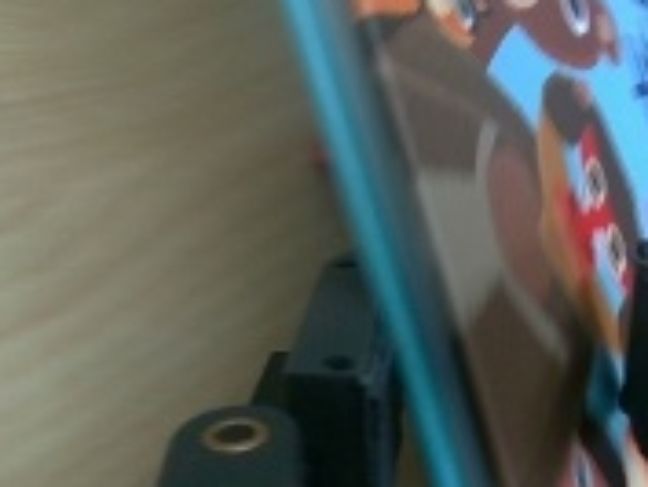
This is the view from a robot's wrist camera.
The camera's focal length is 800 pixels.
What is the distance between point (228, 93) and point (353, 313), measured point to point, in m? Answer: approximately 0.116 m
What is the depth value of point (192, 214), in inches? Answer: approximately 7.3 in
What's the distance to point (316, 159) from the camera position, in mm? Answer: approximately 204 mm
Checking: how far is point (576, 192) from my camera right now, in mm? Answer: approximately 119 mm
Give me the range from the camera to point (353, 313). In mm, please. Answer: approximately 90 mm
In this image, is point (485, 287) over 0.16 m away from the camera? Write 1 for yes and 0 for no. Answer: 0
